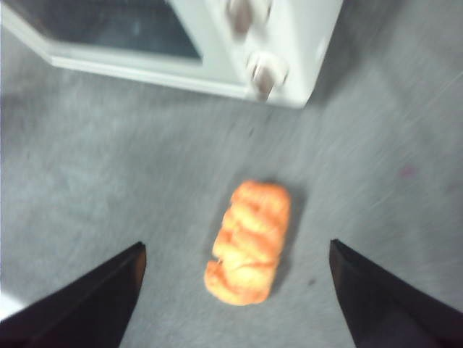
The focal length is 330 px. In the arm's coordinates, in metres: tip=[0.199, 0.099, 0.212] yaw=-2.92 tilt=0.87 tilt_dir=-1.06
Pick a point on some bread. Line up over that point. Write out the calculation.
Bread: pixel (249, 241)
Where the gripper would land: (305, 298)
Gap right in the image: about -0.038 m
Gap up in the image: about 0.042 m
Image right, in the arm's axes = (cos(yaw), sin(yaw)) = (cos(-2.92), sin(-2.92)) = (-0.976, -0.220)
Image up, in the arm's axes = (-sin(yaw), cos(yaw)) = (0.220, -0.976)
Move = gap right * image right + gap up * image up = -0.038 * (-0.976, -0.220) + 0.042 * (0.220, -0.976) = (0.046, -0.033) m
Target = tip + move = (0.199, 0.099) + (0.046, -0.033) = (0.245, 0.066) m
Distance to move = sqrt(0.046^2 + (-0.033)^2) = 0.057 m
Lined up to begin with (within 0.02 m)? 0.057 >= 0.02, so no
